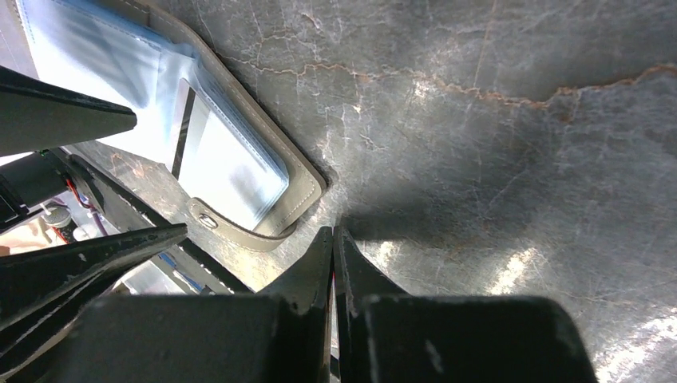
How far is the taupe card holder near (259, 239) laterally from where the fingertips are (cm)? left by 3.5 centimetres
